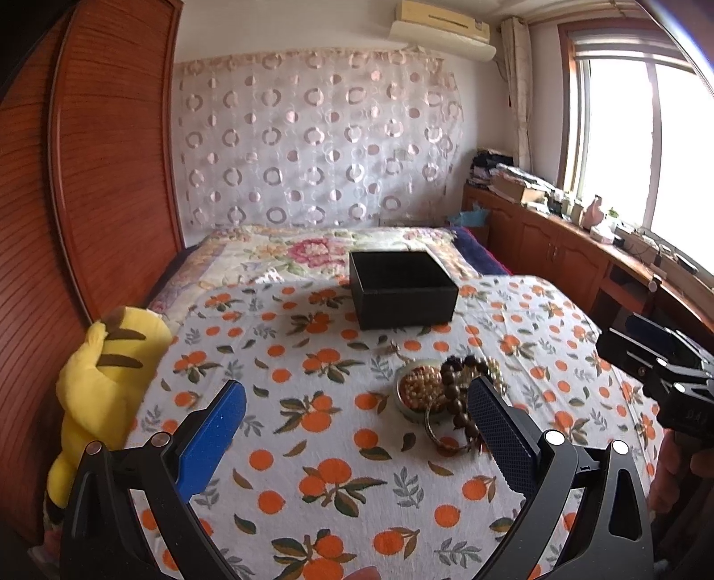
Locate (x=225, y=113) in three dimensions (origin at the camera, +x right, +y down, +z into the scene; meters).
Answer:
(-0.998, -1.444, 1.534)

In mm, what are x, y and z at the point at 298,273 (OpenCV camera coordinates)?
(-229, -120, 1066)

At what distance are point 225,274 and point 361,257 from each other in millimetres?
749

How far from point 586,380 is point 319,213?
6.991ft

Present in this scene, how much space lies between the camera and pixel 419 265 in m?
0.441

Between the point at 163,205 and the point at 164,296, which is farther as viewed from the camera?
the point at 163,205

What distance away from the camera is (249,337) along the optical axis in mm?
339

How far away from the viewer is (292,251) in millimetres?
1239

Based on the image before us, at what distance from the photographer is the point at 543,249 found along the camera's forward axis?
136.7 cm

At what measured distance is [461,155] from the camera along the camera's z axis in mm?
1982

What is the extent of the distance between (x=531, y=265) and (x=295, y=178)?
180.5 centimetres

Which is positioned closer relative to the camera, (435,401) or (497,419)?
(497,419)

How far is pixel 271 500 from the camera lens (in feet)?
0.557

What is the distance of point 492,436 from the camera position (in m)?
0.082

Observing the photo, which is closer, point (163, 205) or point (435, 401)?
point (435, 401)

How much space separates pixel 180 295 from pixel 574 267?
5.924ft

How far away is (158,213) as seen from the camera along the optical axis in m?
0.921
